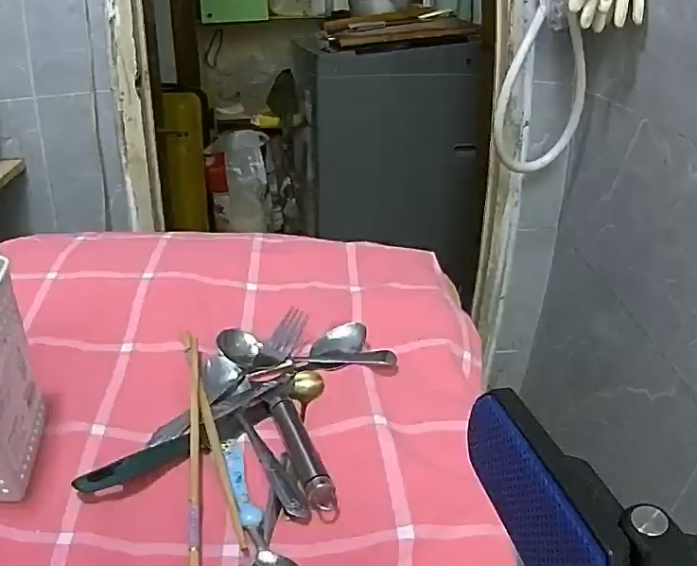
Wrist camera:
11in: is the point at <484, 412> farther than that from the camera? No
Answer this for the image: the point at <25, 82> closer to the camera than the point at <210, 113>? Yes
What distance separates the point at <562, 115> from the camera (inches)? 39.9in
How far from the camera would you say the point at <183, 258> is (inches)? 24.0in
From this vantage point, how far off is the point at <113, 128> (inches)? 38.6in
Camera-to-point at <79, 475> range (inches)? 14.1in
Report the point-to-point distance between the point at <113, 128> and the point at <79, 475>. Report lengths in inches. 31.3in
